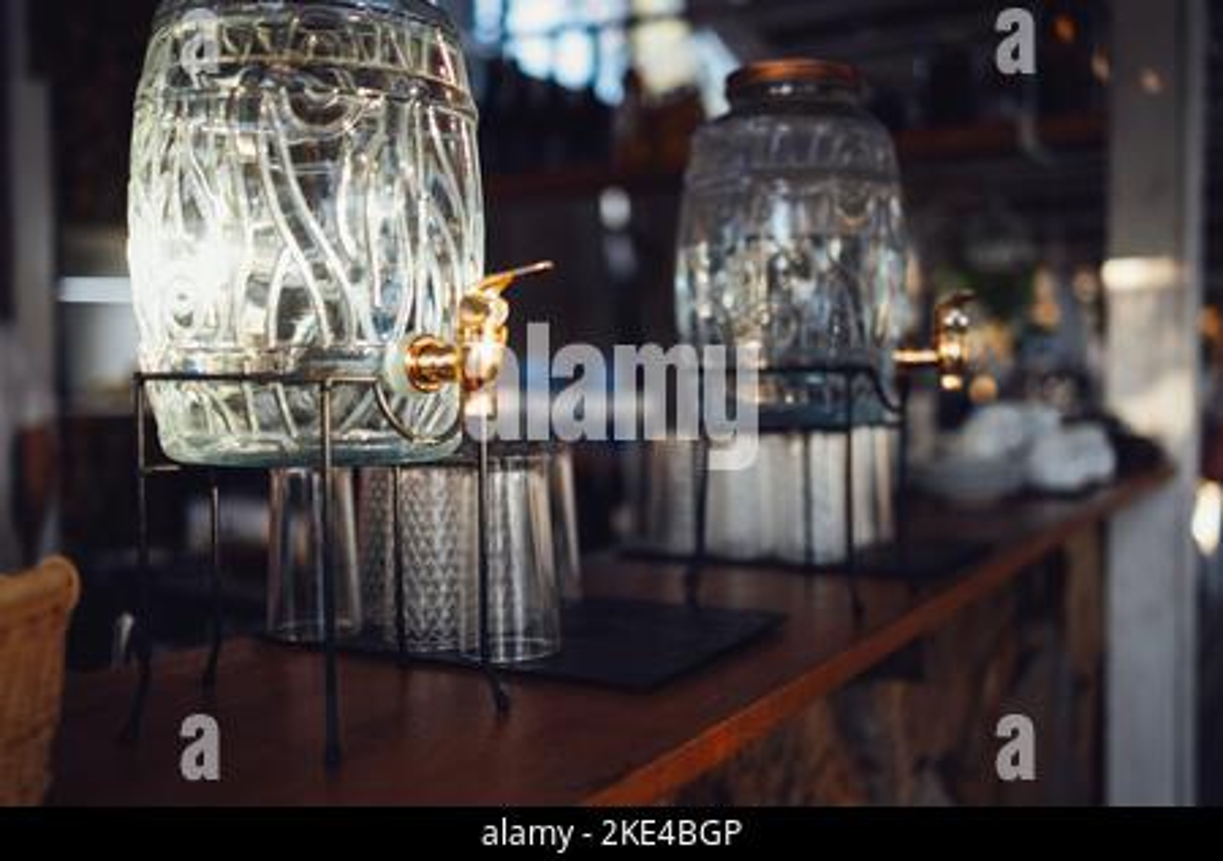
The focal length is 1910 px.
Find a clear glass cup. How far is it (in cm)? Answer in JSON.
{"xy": [308, 558], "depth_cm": 137.7}
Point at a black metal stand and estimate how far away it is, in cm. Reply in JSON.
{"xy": [327, 550], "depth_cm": 112.1}
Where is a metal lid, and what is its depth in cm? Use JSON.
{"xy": [792, 74], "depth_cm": 156.2}
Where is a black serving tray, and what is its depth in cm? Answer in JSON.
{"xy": [618, 645], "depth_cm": 131.6}
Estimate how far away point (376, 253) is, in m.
1.15
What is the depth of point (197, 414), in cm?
117.1
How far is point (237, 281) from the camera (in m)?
1.14
